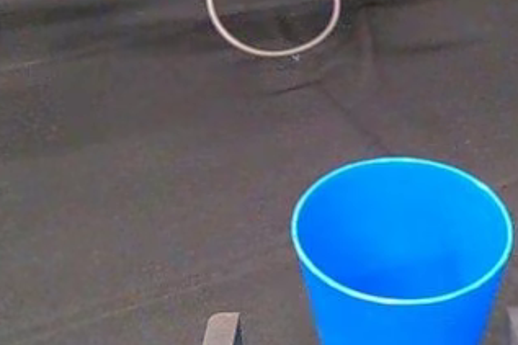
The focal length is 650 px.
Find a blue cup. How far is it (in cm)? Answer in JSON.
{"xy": [402, 239], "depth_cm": 22.6}
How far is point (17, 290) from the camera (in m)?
0.284
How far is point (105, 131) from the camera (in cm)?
39.1
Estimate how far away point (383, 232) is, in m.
0.225
